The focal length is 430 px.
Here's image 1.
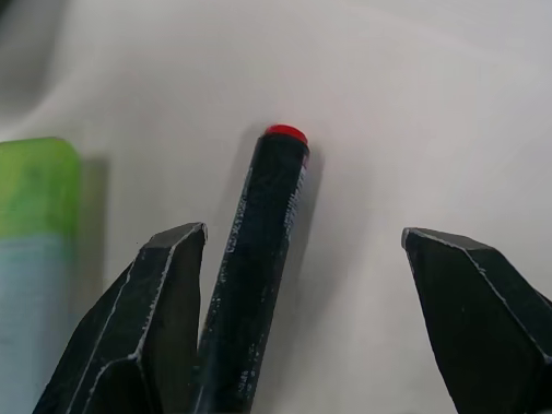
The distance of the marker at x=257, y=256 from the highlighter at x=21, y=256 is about 72 mm.
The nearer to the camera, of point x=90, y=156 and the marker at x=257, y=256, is the marker at x=257, y=256.
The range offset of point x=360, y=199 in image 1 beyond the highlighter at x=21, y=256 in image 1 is 30 mm.
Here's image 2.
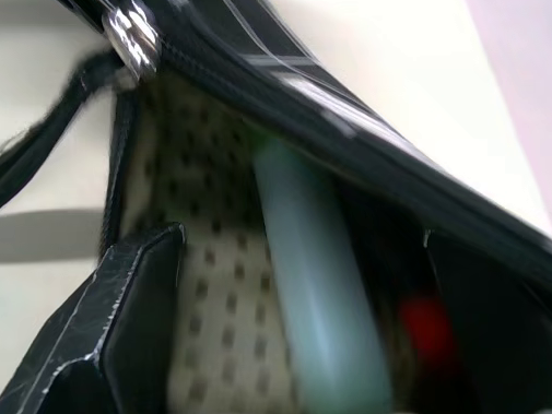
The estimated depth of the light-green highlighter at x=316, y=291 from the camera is 94 mm.
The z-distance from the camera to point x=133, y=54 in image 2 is 80 mm.
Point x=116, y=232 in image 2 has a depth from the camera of 106 mm.
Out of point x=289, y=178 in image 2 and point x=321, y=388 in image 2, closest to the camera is point x=321, y=388 in image 2.
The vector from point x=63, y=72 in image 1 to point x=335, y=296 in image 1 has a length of 143 mm.
